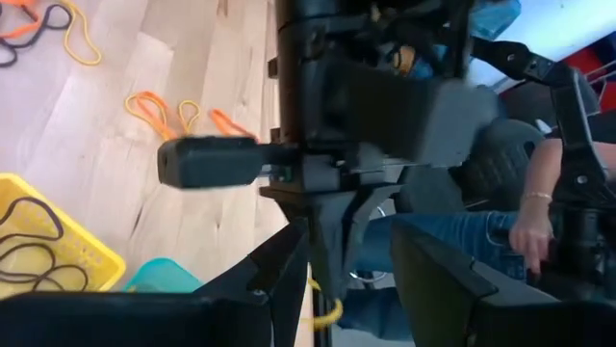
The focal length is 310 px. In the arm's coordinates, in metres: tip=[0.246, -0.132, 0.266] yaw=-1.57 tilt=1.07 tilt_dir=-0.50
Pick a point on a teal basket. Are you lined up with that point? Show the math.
Teal basket: at (161, 278)
Where the gripper would land if lowered vertically: (131, 311)
Gap right in the picture ≈ 0.010 m
Gap up in the picture ≈ 0.026 m
Picture right, in the arm's axes = (cos(yaw), sin(yaw)) = (cos(-1.57), sin(-1.57)) = (0.001, -1.000)
Picture up, in the arm's axes = (-sin(yaw), cos(yaw)) = (1.000, 0.001)
Move = gap right · picture right + gap up · picture up = 0.010 · (0.001, -1.000) + 0.026 · (1.000, 0.001) = (0.026, -0.010) m
Target = tip + move = (0.246, -0.132) + (0.026, -0.010) = (0.272, -0.142) m
Length of the move = √(0.026² + (-0.010)²) = 0.028 m
Lined up (within 0.02 m)? 0.028 ≥ 0.02, so no
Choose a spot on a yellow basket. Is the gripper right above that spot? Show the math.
Yellow basket: at (80, 251)
Where the gripper would land if lowered vertically: (131, 311)
Gap right in the picture ≈ -0.057 m
Gap up in the picture ≈ 0.039 m
Picture right, in the arm's axes = (cos(yaw), sin(yaw)) = (cos(-1.57), sin(-1.57)) = (0.001, -1.000)
Picture up, in the arm's axes = (-sin(yaw), cos(yaw)) = (1.000, 0.001)
Move = gap right · picture right + gap up · picture up = -0.057 · (0.001, -1.000) + 0.039 · (1.000, 0.001) = (0.039, 0.057) m
Target = tip + move = (0.246, -0.132) + (0.039, 0.057) = (0.285, -0.075) m
Length of the move = √(0.039² + 0.057²) = 0.069 m
Lined up (within 0.02 m)? 0.069 ≥ 0.02, so no
